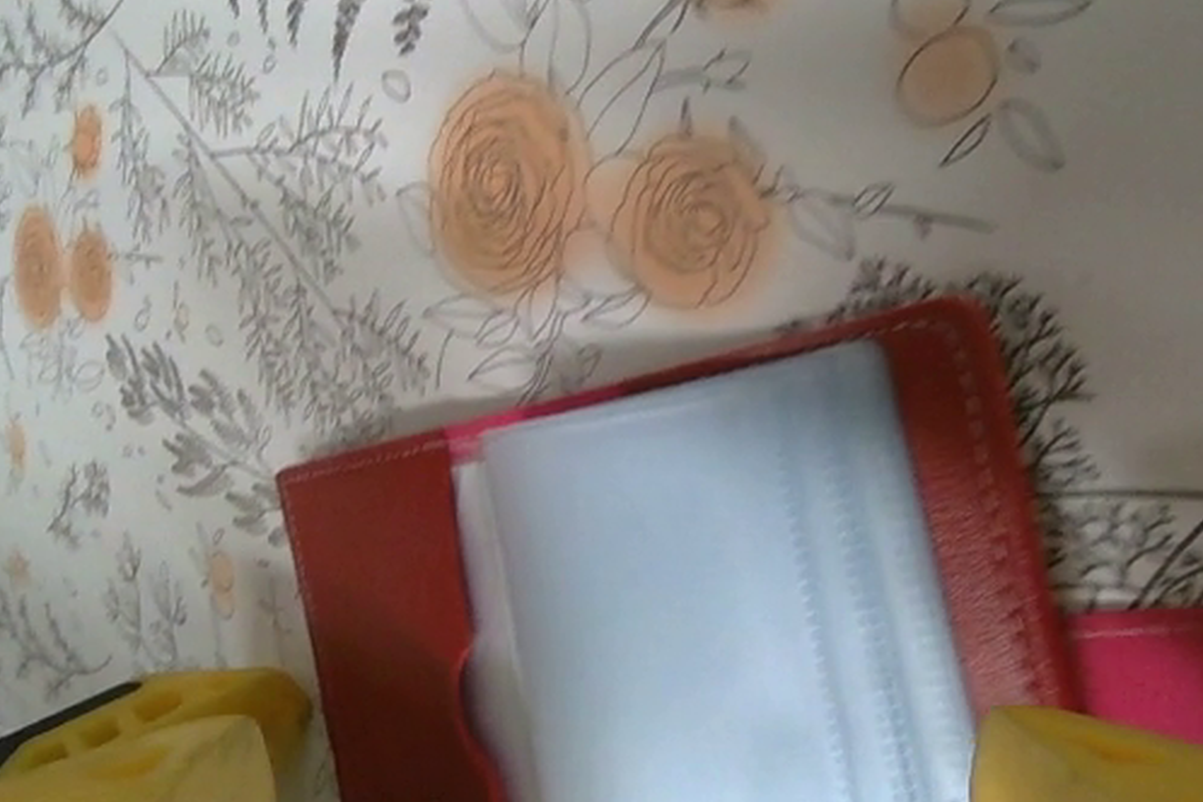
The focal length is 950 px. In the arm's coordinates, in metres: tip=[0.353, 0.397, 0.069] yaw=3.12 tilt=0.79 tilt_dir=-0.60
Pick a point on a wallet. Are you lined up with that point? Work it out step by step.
Wallet: at (665, 638)
Spot straight below the gripper: (833, 645)
Offset right in the image ≈ -0.027 m
Offset up in the image ≈ -0.003 m
Image right, in the arm's axes = (cos(yaw), sin(yaw)) = (cos(3.12), sin(3.12)) = (-1.000, 0.022)
Image up, in the arm's axes = (-sin(yaw), cos(yaw)) = (-0.022, -1.000)
Move = offset right × image right + offset up × image up = -0.027 × (-1.000, 0.022) + (-0.003) × (-0.022, -1.000) = (0.027, 0.002) m
Target = tip + move = (0.353, 0.397) + (0.027, 0.002) = (0.380, 0.399) m
Distance to move = √(0.027² + 0.002²) = 0.027 m
Lined up (within 0.02 m)? 0.027 ≥ 0.02, so no
